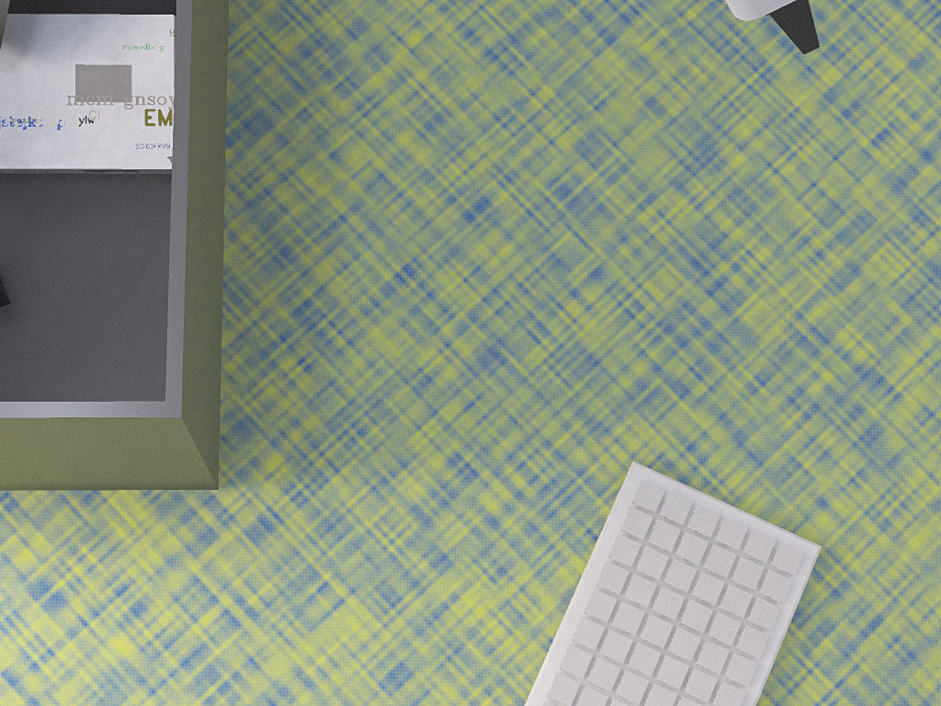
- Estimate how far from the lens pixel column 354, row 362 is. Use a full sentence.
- Measured from the camera, pixel column 354, row 362 is 1.27 meters away.
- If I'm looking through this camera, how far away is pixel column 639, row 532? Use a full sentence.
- Along the camera's viewing axis, pixel column 639, row 532 is 1.23 meters out.
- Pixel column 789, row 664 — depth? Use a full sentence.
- Seen from the camera, pixel column 789, row 664 lies at a depth of 1.23 meters.
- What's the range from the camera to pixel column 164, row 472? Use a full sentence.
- Along the camera's viewing axis, pixel column 164, row 472 is 1.19 meters out.
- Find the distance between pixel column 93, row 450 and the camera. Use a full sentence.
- The image puts pixel column 93, row 450 at a depth of 1.12 meters.
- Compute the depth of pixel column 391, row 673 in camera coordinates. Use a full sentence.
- The camera is separated from pixel column 391, row 673 by 1.22 meters.
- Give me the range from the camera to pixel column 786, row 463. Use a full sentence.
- The camera sees pixel column 786, row 463 at a depth of 1.26 meters.
